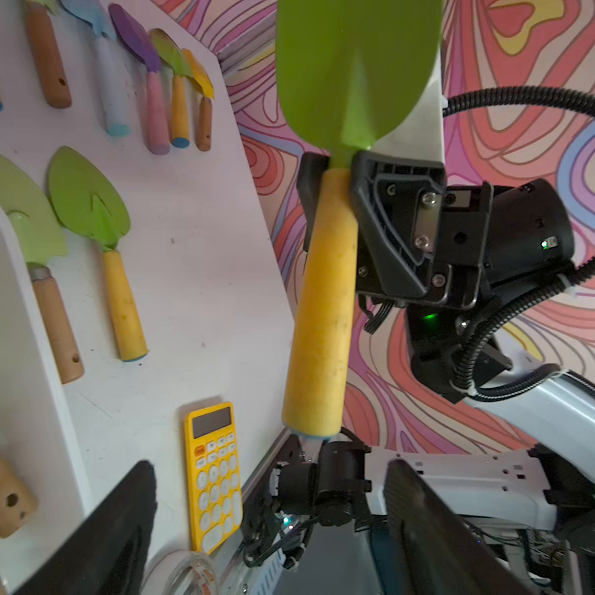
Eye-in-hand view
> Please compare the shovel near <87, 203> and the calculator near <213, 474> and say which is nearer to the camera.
shovel
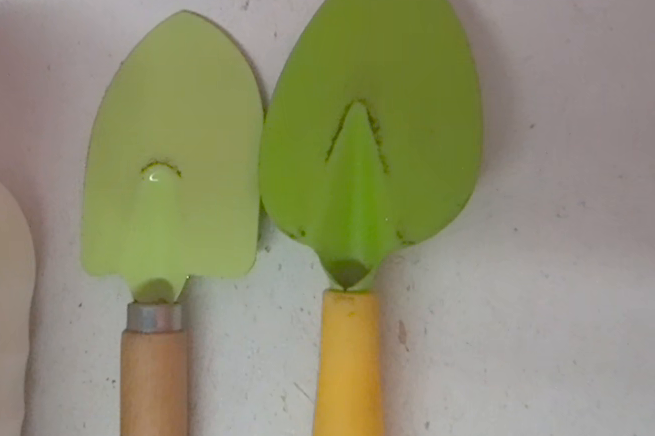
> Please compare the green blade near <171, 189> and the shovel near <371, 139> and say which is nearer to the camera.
shovel
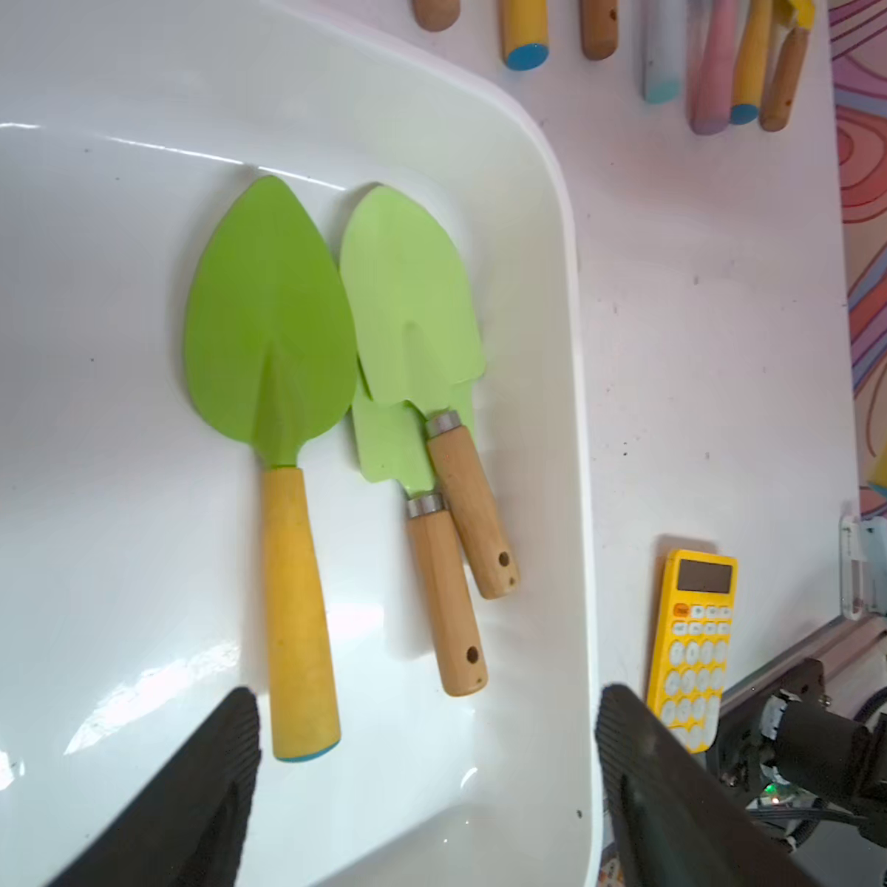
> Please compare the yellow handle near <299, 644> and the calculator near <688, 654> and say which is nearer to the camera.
yellow handle
